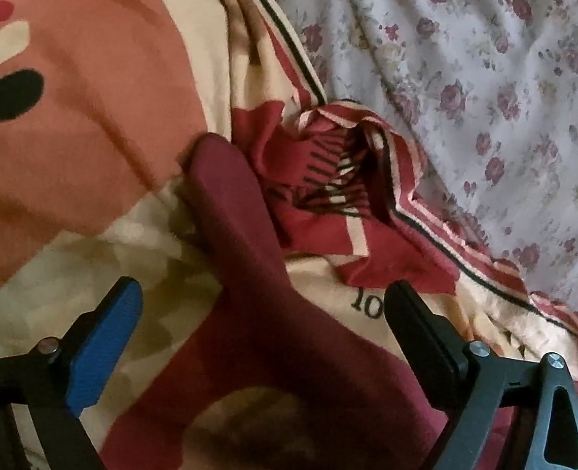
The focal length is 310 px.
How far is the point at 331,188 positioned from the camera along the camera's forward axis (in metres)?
0.224

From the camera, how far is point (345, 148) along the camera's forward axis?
0.749 feet

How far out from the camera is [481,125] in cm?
21.7

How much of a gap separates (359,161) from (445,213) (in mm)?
93

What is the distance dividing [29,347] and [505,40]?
399 mm

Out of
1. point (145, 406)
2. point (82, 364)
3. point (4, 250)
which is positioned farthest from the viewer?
point (145, 406)

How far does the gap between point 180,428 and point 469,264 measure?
251 mm

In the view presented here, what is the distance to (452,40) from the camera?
0.204m

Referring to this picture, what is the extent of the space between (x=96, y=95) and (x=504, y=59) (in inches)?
12.44

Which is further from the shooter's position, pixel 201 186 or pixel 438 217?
pixel 438 217

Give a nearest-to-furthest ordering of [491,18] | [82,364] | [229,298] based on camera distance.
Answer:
[82,364]
[229,298]
[491,18]

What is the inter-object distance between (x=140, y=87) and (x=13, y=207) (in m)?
0.089

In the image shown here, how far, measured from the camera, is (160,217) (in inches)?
5.73

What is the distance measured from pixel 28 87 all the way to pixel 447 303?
0.304 meters

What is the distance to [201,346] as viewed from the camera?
0.151m

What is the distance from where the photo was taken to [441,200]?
0.245 meters

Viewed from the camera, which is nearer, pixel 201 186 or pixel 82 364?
pixel 82 364

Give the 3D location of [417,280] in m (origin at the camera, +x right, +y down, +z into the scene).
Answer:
(0.097, 0.036, 0.222)

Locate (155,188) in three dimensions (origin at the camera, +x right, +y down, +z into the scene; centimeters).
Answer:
(-6.5, -2.2, 14.3)

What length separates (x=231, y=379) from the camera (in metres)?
0.149

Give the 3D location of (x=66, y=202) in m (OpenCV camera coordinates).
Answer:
(-0.097, -0.012, 0.112)

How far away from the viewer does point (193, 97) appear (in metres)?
0.163
